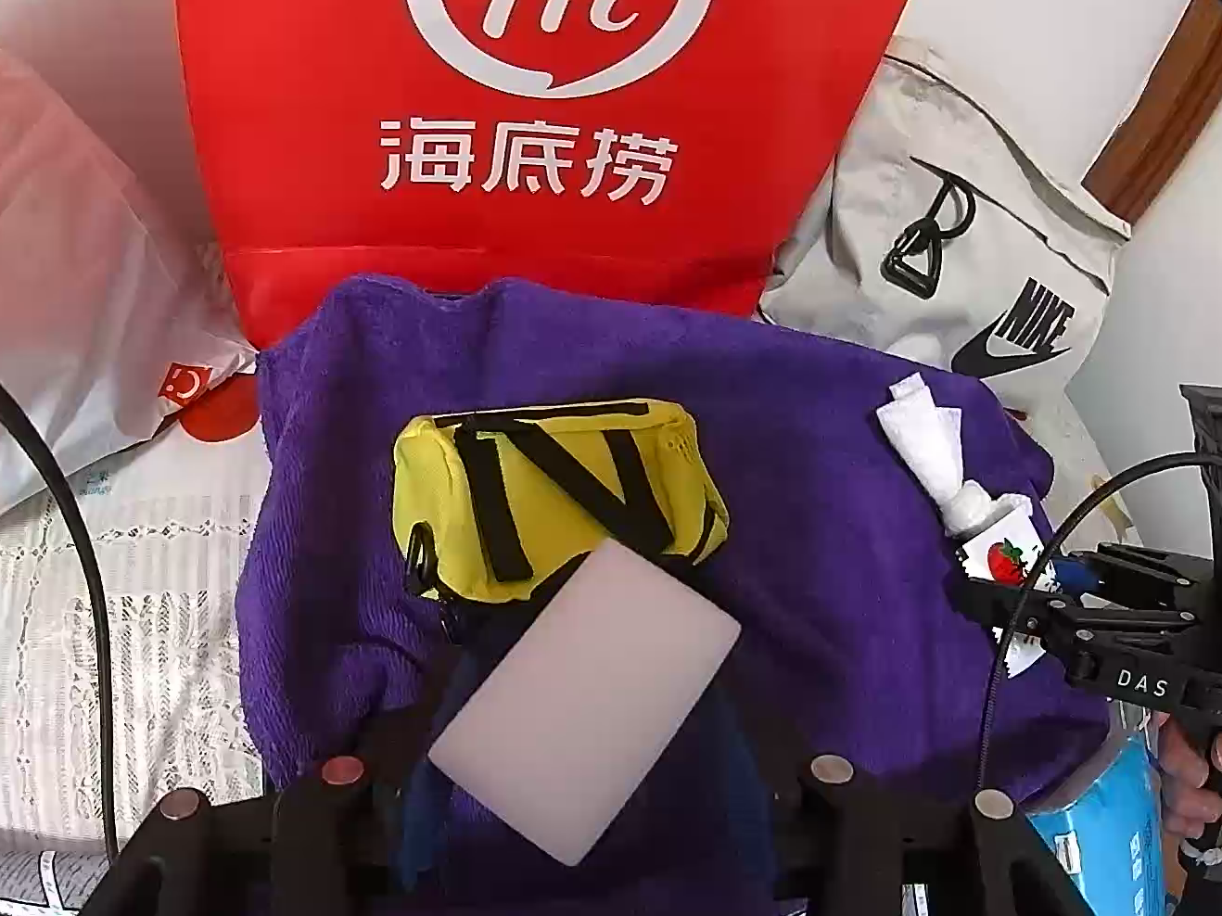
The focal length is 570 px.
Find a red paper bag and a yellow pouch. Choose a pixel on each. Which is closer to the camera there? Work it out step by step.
Red paper bag: at (597, 82), depth ≈ 13.5 cm
Yellow pouch: at (500, 497), depth ≈ 17.1 cm
Comparison: 13.5 < 17.1
Answer: red paper bag
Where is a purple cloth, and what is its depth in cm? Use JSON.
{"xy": [834, 565], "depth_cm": 21.1}
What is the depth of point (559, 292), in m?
0.204
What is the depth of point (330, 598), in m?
0.147
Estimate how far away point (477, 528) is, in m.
0.154
